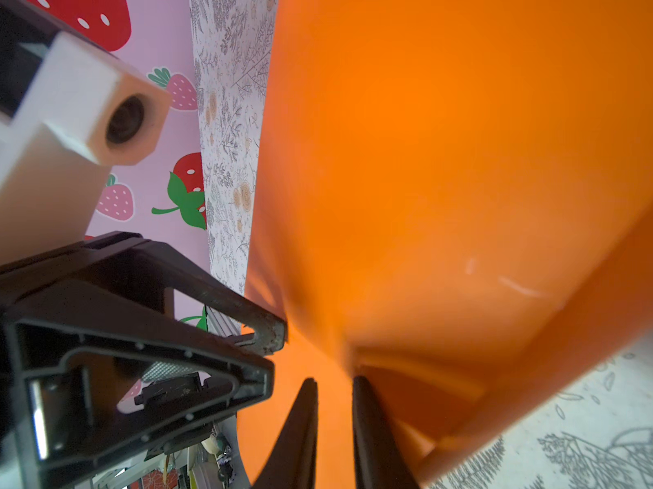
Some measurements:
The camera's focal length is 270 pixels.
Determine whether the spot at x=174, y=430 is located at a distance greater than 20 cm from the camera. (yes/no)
No
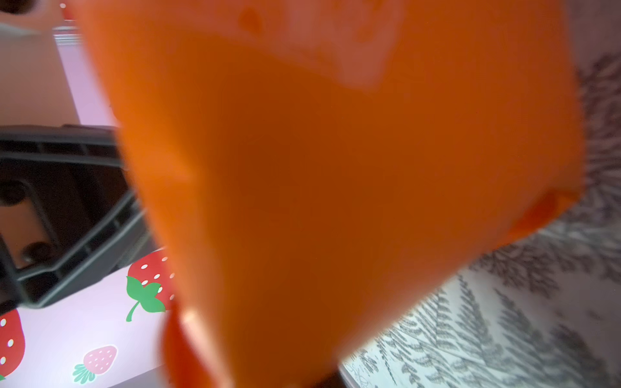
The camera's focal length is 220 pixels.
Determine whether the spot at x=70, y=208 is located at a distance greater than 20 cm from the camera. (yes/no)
No
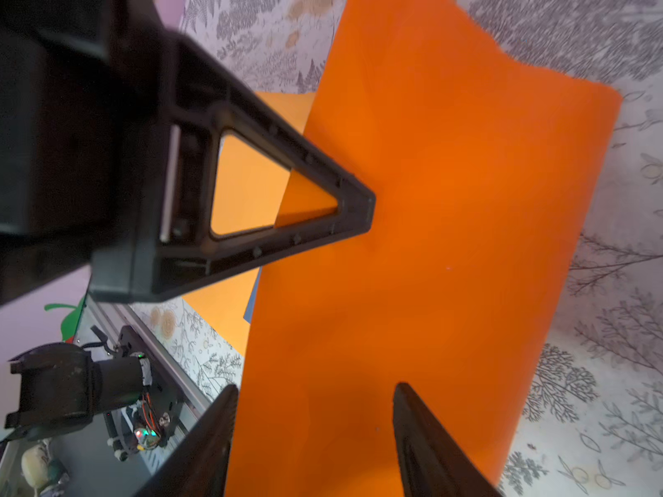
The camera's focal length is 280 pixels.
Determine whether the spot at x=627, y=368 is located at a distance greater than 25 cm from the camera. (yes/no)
No
